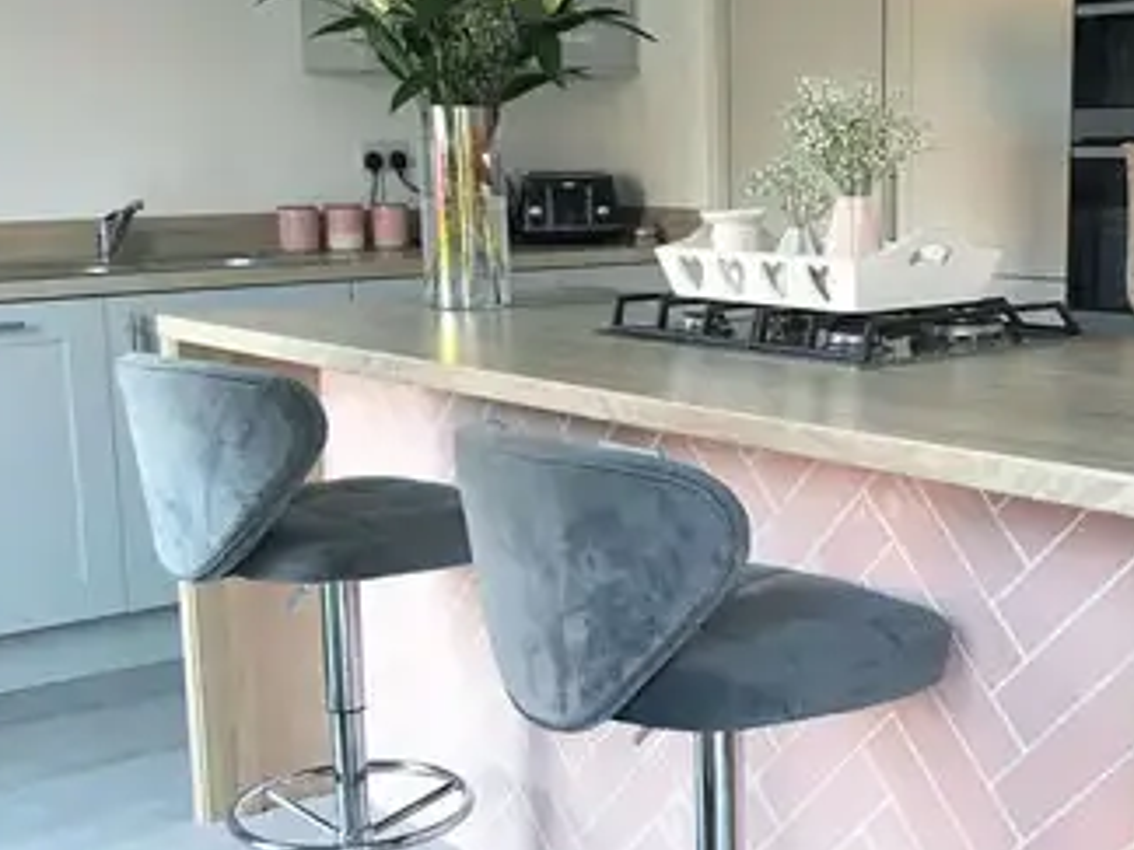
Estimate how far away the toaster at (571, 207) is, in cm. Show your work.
Edge pixels: (510, 208), (632, 208)
Real size ≈ 34.4 cm
Apparent size = 632 - 510 = 122 px
Focal length ≈ 1710 px
Depth = focal length · real size / apparent size = 1710 · 34.4 / 122 = 482.2 cm
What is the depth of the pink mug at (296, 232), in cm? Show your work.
Edge pixels: (299, 204), (299, 255)
Real size ≈ 13.3 cm
Apparent size = 255 - 204 = 51 px
Depth = focal length · real size / apparent size = 1710 · 13.3 / 51 = 445.9 cm
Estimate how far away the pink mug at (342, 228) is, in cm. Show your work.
Edge pixels: (344, 203), (344, 253)
Real size ≈ 13.4 cm
Apparent size = 253 - 203 = 50 px
Depth = focal length · real size / apparent size = 1710 · 13.4 / 50 = 458.3 cm
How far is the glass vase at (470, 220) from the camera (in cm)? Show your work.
Edge pixels: (457, 105), (469, 310)
Real size ≈ 33.5 cm
Apparent size = √((469 - 457)² + (310 - 105)²) = 205 px
Depth = focal length · real size / apparent size = 1710 · 33.5 / 205 = 279.4 cm
